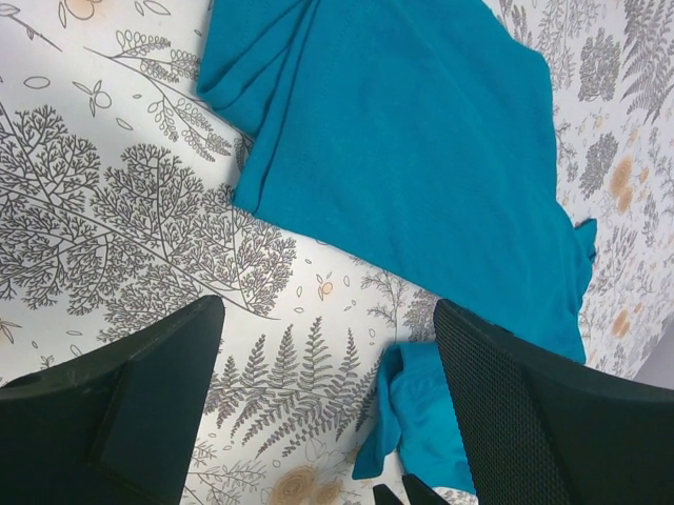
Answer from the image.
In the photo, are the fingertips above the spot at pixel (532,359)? yes
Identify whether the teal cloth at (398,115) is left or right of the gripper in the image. right
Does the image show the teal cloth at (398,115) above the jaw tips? yes
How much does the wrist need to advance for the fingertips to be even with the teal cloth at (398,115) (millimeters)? 126
